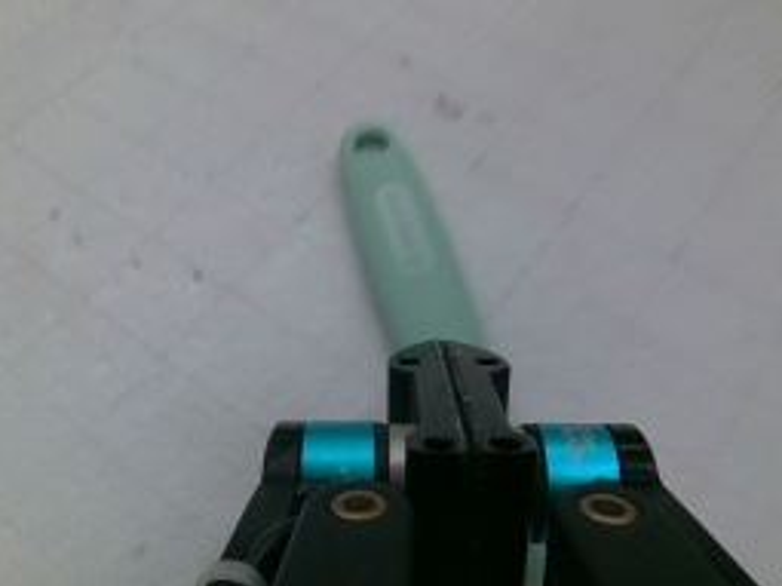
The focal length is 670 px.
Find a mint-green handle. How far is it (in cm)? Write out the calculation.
Pixel: (406, 253)
Edges: (364, 256), (442, 227)
Size in the image = sqrt((442 - 364)^2 + (256 - 227)^2) = 83 px
Real size ≈ 1.8 cm
Depth = focal length * real size / size in the image = 670 * 1.8 / 83 = 14.5 cm
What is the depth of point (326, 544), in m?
0.063
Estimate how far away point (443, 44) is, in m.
0.174
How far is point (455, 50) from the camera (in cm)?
17.2
